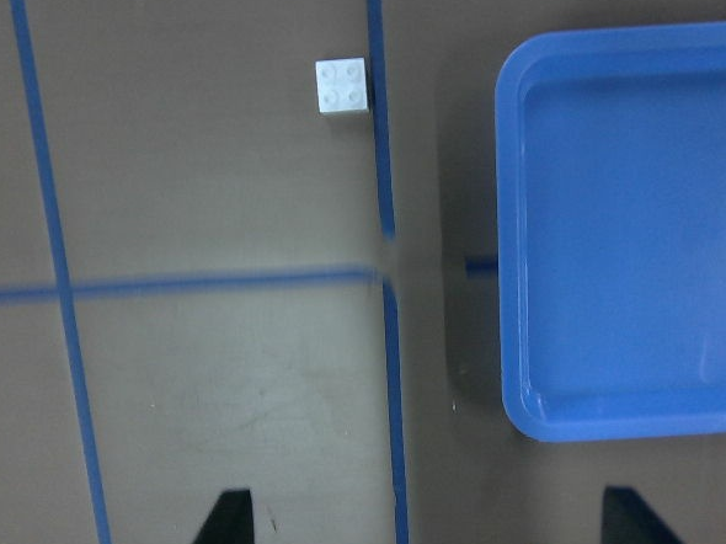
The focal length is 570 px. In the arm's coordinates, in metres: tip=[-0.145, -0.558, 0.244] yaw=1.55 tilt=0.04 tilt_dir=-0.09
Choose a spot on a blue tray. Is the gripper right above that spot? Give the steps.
Blue tray: at (638, 132)
Where the gripper would land: (406, 310)
Gap right in the image ≈ 0.161 m
Gap up in the image ≈ 0.123 m
Image right, in the arm's axes = (cos(yaw), sin(yaw)) = (cos(1.55), sin(1.55)) = (0.021, 1.000)
Image up, in the arm's axes = (-sin(yaw), cos(yaw)) = (-1.000, 0.021)
Move = gap right · image right + gap up · image up = 0.161 · (0.021, 1.000) + 0.123 · (-1.000, 0.021) = (-0.120, 0.164) m
Target = tip + move = (-0.145, -0.558) + (-0.120, 0.164) = (-0.265, -0.394) m
Distance to move = √((-0.120)² + 0.164²) = 0.203 m
Lined up (within 0.02 m)? 0.203 ≥ 0.02, so no
